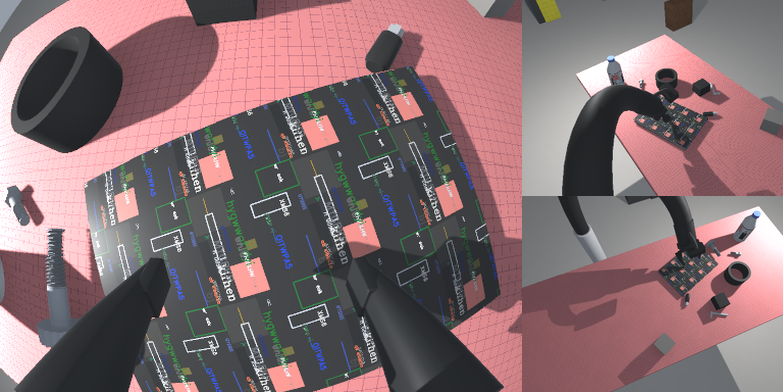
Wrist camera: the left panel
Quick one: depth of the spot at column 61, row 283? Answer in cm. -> approximately 12.6 cm
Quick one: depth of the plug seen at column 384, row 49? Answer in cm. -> approximately 13.3 cm
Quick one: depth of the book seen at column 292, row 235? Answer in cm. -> approximately 12.1 cm
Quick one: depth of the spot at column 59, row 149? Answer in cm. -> approximately 15.6 cm
